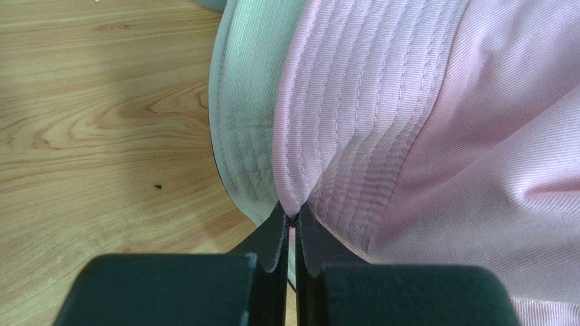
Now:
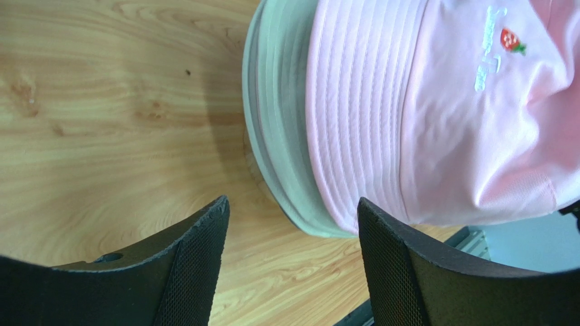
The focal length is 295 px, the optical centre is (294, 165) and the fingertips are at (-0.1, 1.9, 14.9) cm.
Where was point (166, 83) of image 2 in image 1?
[132, 214]
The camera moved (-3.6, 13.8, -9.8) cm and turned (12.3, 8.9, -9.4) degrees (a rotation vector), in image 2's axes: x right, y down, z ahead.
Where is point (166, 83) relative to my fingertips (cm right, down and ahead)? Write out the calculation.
Same point in image 1: (132, 214)
Lens distortion: small
With the camera's turn undone = (132, 214) rotated by (-12.3, -8.9, 9.4) degrees = (42, 255)
Disparity in y = 255 − 83 = 172 px
Pixels from centre = 255 − 165 = 90 px
Depth = (focal length × move down − pixels from centre × move ahead) / disparity = (295 × 13.8 − 90 × (-9.8)) / 172 = (4071 − (-882)) / 172 = 4953 / 172 = 28.8 cm
Right of the camera ≈ -12.6 cm
Down from the camera ≈ -8.2 cm
From the fingertips = (right, down, depth) − fingertips = (-12.6, -8.2, 28.8) − (-0.1, 1.9, 14.9) = (-12.5, -10.1, 13.9) cm
Would the fingertips close on that exact spot? no
